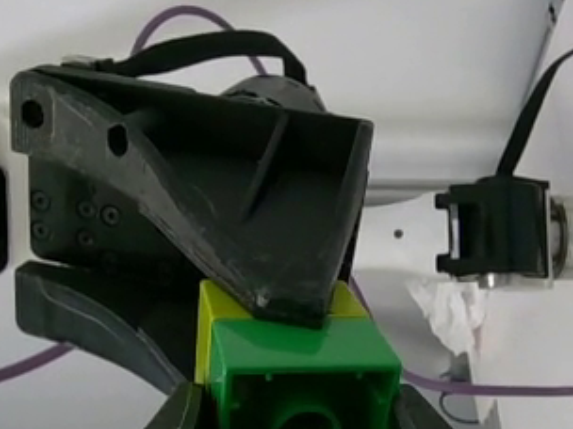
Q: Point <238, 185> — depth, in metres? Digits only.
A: 0.181
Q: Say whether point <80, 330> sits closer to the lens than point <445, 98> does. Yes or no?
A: Yes
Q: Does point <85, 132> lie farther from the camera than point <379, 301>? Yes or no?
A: No
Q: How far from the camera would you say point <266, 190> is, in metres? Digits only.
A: 0.179
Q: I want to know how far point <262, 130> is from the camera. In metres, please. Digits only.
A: 0.197
